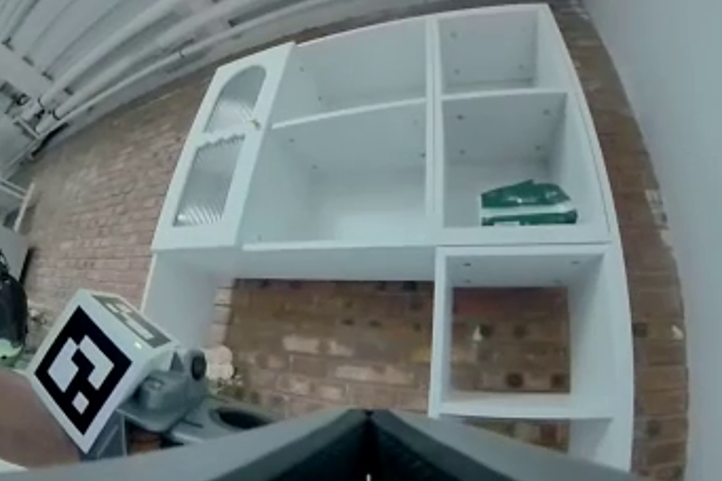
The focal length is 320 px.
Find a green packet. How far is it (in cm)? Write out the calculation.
Location: (528, 201)
Edges: (480, 202), (571, 202)
Size in pixels = 571 - 480 = 91 px
Physical size ≈ 15.8 cm
Depth = focal length · physical size / size in pixels = 320 · 15.8 / 91 = 55.6 cm
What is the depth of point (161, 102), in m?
1.74
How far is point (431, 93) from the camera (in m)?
0.65
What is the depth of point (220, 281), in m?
1.05
